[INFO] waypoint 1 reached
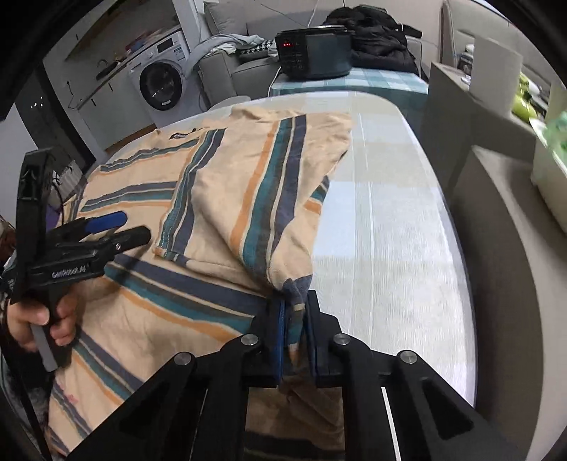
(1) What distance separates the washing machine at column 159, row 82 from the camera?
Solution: approximately 125.3 cm
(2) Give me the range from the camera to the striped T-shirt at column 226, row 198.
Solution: approximately 17.7 cm
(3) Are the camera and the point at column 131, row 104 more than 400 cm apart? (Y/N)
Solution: N
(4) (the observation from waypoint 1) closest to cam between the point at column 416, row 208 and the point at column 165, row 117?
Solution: the point at column 416, row 208
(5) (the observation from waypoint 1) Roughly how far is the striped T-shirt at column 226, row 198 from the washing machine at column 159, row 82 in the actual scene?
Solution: approximately 209.7 cm
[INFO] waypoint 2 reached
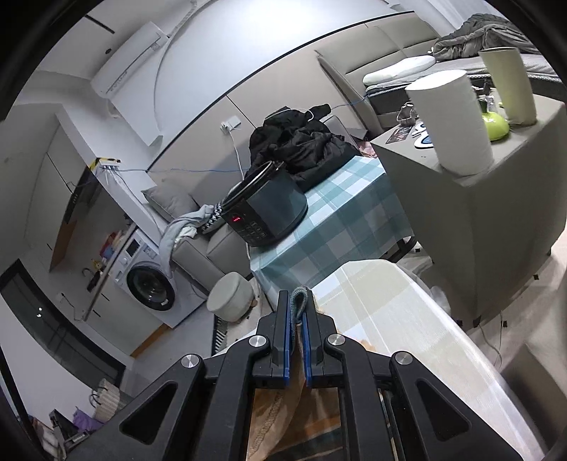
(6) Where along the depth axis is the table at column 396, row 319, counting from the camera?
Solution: approximately 21.5 cm
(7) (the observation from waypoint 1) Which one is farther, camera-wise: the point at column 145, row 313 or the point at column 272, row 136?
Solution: the point at column 272, row 136
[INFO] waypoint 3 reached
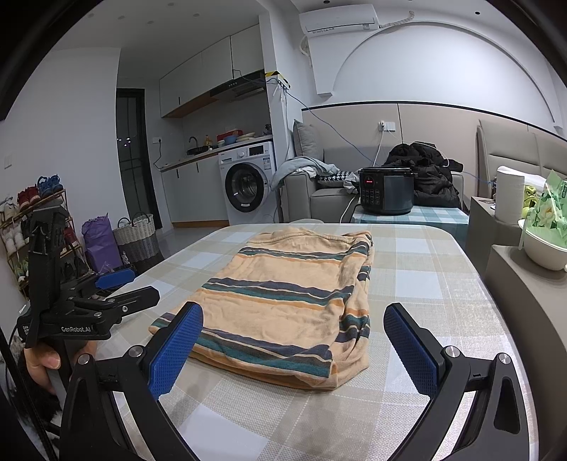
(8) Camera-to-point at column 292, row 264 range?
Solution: approximately 36.4 cm
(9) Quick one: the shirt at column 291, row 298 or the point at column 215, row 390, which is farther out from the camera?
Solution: the shirt at column 291, row 298
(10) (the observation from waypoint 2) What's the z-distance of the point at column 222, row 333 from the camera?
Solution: approximately 132.0 cm
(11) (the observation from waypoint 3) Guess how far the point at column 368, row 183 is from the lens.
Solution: approximately 100.2 cm
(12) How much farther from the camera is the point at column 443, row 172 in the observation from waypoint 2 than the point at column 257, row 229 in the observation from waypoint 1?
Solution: 9.9 cm
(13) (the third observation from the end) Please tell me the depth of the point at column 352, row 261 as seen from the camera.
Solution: approximately 15.2 cm
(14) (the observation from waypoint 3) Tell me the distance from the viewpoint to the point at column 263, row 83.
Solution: approximately 204.1 cm
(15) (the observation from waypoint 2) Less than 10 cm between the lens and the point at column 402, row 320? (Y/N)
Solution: N
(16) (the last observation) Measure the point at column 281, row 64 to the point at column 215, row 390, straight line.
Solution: approximately 255.3 cm
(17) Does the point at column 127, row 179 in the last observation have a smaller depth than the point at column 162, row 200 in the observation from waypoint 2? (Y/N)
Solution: N
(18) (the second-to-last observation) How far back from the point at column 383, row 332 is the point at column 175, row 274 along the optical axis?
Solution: approximately 143.0 cm
